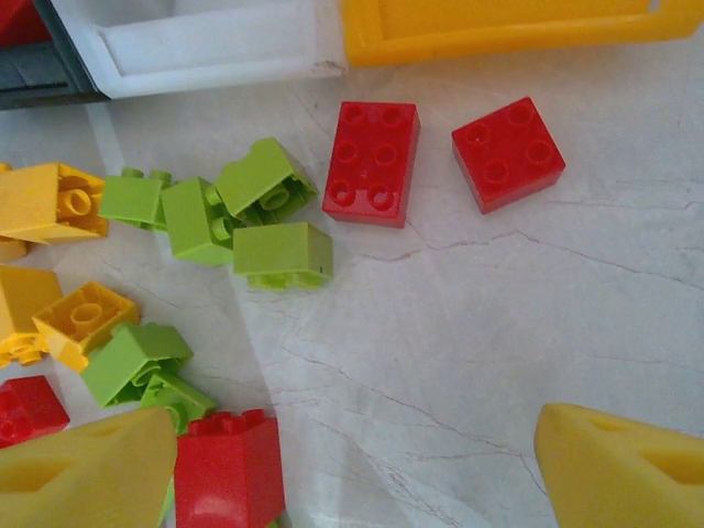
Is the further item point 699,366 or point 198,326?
point 198,326

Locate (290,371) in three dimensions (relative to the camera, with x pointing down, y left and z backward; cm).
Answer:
(4.7, 2.5, -19.2)

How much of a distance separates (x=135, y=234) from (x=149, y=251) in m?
0.013

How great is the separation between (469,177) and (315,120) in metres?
0.081

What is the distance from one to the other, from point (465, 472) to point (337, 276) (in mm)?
94

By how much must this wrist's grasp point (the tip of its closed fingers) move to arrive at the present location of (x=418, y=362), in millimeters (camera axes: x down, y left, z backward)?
(5, -28, -85)

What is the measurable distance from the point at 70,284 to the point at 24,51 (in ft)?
0.382

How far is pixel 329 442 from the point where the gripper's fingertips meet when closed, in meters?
0.099

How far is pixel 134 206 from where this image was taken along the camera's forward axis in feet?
0.620

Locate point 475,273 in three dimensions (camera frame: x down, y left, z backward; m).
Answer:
(0.003, -0.053, -0.176)

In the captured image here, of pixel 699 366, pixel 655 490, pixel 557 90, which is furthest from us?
pixel 557 90

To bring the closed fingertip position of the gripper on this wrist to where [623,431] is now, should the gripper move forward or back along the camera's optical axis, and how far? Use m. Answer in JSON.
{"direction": "back", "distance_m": 0.018}

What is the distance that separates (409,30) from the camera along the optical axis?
15.9 centimetres

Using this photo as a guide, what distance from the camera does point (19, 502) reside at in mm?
58

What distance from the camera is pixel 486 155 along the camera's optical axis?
16.2 centimetres

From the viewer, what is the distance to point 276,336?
0.196 meters

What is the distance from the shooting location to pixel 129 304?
8.25 inches

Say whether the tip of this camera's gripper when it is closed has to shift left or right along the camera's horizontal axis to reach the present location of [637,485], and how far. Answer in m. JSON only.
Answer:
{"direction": "right", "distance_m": 0.041}

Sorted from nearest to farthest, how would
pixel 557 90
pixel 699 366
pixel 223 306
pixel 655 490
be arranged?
1. pixel 655 490
2. pixel 699 366
3. pixel 557 90
4. pixel 223 306

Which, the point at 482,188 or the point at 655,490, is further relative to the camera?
the point at 482,188

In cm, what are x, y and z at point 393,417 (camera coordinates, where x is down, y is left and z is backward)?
(6.2, -1.9, -17.7)

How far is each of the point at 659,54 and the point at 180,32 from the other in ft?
0.635

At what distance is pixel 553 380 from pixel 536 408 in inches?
0.50

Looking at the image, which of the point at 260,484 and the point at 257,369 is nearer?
the point at 260,484

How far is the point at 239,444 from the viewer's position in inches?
6.35

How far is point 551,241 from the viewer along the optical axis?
0.558ft

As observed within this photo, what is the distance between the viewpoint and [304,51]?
0.172m
